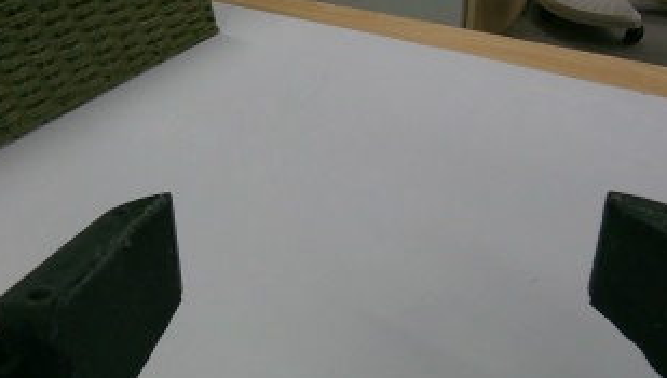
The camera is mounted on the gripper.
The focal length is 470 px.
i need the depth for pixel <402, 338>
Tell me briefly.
In camera coordinates, pixel <402, 338> has a depth of 22.9 centimetres.
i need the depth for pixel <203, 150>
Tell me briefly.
In camera coordinates, pixel <203, 150> has a depth of 36.5 centimetres.
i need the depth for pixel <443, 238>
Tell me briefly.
In camera coordinates, pixel <443, 238> has a depth of 27.5 centimetres.
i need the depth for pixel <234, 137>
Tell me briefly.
In camera coordinates, pixel <234, 137> has a depth of 37.3 centimetres.
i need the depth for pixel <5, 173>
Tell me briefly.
In camera coordinates, pixel <5, 173> has a depth of 36.4 centimetres.
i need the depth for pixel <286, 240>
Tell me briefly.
In camera coordinates, pixel <286, 240> has a depth of 28.5 centimetres.
